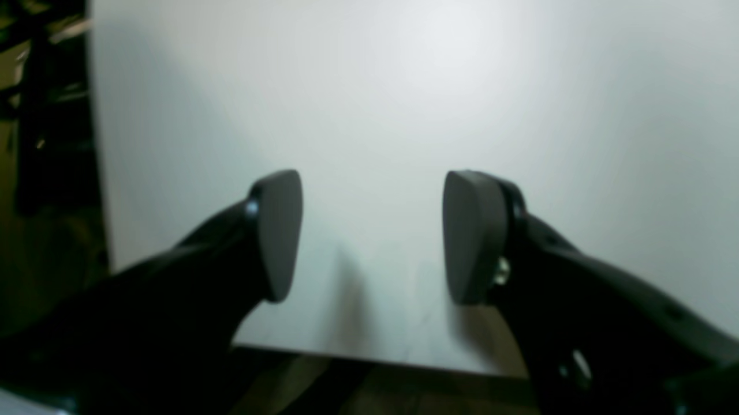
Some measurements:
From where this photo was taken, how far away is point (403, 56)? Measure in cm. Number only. 17.5
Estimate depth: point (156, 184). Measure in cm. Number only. 24.8
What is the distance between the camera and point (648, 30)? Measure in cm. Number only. 13.7
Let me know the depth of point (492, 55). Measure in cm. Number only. 15.9
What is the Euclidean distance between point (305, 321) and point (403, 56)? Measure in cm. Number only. 17.5
